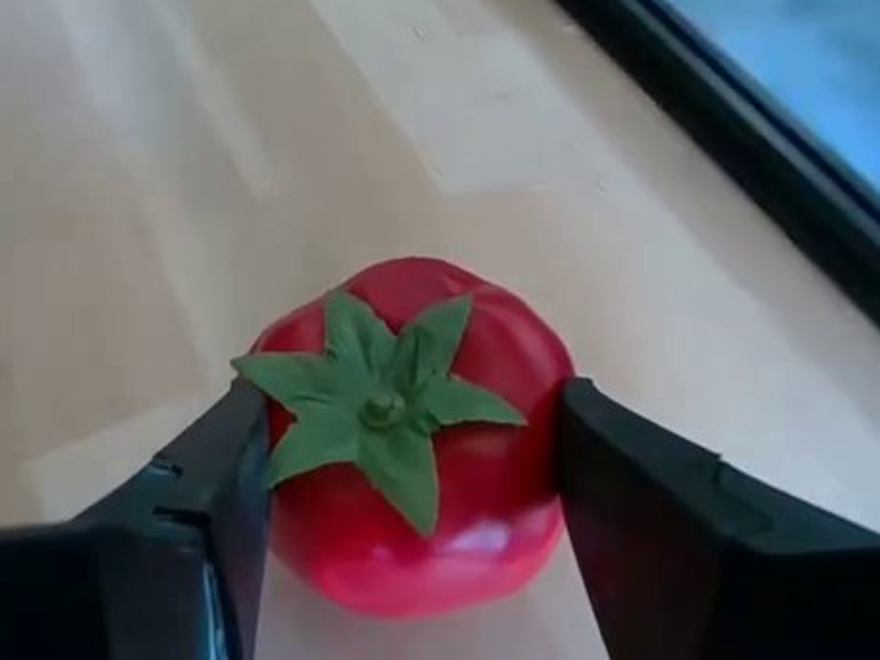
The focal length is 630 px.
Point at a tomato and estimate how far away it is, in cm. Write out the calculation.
Pixel: (415, 361)
Endpoints: (383, 264), (453, 608)
Size in pixels = sqrt((453 - 383)**2 + (608 - 264)**2) = 351 px
Real size ~ 6.1 cm
Depth = focal length * real size / size in pixels = 630 * 6.1 / 351 = 10.9 cm
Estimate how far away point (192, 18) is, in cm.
24.2
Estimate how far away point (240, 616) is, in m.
0.079
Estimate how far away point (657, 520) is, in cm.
7.4
